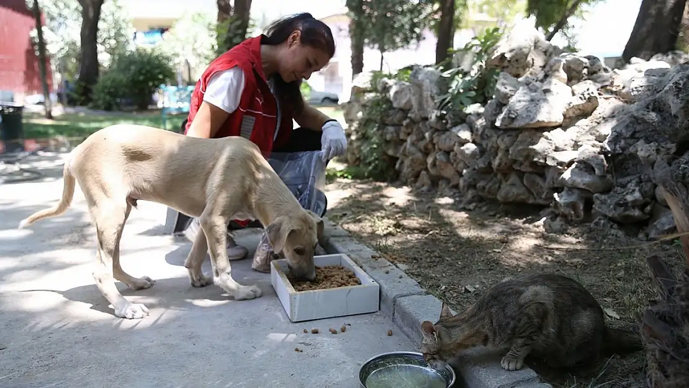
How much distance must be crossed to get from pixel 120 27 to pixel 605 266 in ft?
137

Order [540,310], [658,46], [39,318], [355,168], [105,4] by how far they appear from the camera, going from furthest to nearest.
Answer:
[105,4]
[355,168]
[658,46]
[39,318]
[540,310]

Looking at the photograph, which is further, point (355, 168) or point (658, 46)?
point (355, 168)

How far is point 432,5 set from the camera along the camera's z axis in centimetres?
1377

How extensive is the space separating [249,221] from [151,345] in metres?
1.95

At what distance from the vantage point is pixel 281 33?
404cm

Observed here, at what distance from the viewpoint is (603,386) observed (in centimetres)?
221

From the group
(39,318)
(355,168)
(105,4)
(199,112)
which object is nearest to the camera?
(39,318)

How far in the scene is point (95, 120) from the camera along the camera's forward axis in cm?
1593

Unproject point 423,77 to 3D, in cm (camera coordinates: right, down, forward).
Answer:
(99, -147, 652)

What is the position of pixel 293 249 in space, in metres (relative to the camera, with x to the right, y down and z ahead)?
(-0.33, 0.36, 3.31)

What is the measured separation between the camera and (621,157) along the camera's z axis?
4219 mm

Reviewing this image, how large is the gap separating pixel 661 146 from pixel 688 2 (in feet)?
9.74

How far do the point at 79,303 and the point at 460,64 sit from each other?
496 cm

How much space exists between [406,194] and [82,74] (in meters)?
19.1

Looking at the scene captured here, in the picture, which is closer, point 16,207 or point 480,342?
point 480,342

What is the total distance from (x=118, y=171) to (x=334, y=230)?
211cm

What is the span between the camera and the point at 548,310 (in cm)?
229

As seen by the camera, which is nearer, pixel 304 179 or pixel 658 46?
pixel 304 179

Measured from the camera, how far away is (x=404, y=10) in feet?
50.1

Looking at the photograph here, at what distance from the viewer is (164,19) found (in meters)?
51.7

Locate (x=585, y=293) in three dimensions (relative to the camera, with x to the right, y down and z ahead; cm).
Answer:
(113, 47, 242)

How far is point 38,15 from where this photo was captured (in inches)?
584
